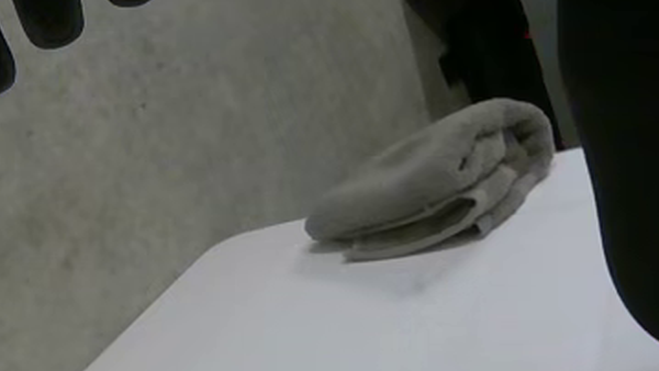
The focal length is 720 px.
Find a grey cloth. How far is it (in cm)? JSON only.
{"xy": [457, 179], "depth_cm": 60.7}
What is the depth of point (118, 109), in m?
0.907
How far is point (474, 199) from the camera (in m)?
0.610
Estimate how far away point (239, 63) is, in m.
1.129
